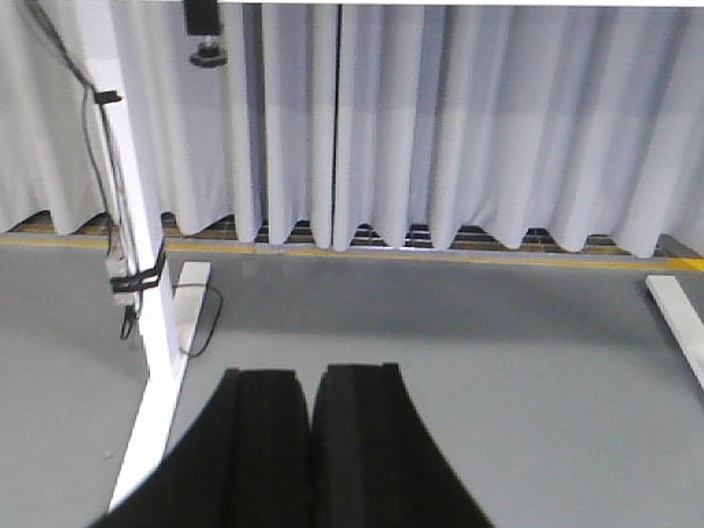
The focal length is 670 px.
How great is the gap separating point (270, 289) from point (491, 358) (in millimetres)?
502

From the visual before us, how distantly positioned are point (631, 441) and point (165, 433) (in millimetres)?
818

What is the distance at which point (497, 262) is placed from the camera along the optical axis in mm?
1636

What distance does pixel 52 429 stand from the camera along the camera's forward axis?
3.909 ft

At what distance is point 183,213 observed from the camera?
1.607 meters

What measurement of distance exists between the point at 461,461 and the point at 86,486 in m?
0.629

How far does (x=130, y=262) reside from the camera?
108.0 centimetres

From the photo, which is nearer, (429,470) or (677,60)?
(429,470)

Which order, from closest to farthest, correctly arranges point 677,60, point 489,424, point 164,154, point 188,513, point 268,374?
point 188,513, point 268,374, point 489,424, point 677,60, point 164,154

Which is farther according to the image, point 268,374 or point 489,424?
point 489,424

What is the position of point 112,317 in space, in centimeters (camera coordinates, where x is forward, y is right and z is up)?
(142.5, -51.4, -11.5)

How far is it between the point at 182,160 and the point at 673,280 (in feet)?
3.748

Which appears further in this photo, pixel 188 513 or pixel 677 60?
pixel 677 60

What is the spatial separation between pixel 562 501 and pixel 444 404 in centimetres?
25.6

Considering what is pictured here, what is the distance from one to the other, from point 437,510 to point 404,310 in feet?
4.620

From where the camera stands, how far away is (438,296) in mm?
1531

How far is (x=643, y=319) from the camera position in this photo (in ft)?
4.919

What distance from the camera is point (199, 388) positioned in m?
1.289

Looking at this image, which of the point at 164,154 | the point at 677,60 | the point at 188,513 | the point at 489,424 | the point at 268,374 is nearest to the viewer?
the point at 188,513

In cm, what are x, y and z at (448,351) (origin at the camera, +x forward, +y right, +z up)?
(139.7, 19.5, -17.8)

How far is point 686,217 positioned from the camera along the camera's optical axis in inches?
65.55

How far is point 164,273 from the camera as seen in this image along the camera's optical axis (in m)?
1.150

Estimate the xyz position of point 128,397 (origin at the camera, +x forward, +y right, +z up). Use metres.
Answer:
(1.255, -0.419, -0.251)
